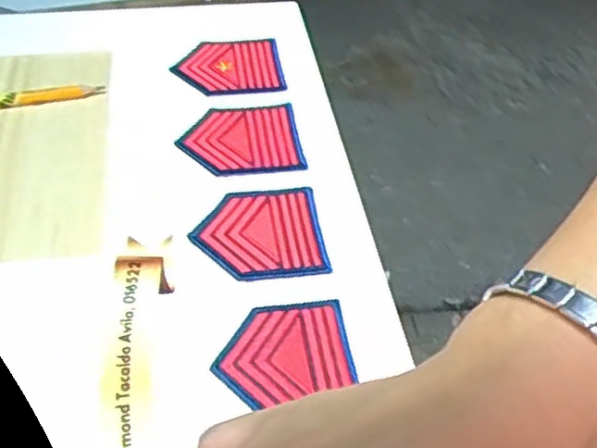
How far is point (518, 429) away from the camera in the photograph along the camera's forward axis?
203 mm

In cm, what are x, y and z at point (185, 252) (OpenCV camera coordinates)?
(-5.8, 1.4, 38.1)

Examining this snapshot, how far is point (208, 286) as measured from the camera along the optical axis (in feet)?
1.209

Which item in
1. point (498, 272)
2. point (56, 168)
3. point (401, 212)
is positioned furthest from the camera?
point (401, 212)

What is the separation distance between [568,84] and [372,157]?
62.0cm

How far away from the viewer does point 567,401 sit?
0.206 meters

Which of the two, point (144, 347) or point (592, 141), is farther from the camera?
point (592, 141)

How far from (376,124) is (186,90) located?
1.361 m

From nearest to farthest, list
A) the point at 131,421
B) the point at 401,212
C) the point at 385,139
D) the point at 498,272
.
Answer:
the point at 131,421 < the point at 498,272 < the point at 401,212 < the point at 385,139

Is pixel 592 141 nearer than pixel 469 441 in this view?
No

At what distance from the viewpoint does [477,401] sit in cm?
21.1

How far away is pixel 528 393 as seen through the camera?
20.8 cm

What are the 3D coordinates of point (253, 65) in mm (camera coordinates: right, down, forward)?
(-31, -107, 506)

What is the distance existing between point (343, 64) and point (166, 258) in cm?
162.3

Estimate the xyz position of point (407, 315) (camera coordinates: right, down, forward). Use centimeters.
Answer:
(19.1, 16.0, 131.3)

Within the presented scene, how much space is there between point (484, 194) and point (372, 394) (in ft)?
4.655

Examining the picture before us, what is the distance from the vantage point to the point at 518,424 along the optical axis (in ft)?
0.667

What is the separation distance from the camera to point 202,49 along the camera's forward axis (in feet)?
1.670

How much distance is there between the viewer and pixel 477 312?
237 millimetres

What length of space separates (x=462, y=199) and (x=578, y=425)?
4.650ft

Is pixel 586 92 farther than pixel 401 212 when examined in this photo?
Yes

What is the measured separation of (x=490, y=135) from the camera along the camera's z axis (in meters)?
1.808
